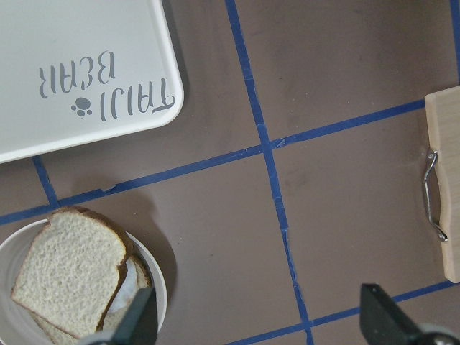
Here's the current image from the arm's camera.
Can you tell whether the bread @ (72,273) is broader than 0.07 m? Yes
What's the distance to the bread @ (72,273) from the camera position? Around 34.7 cm
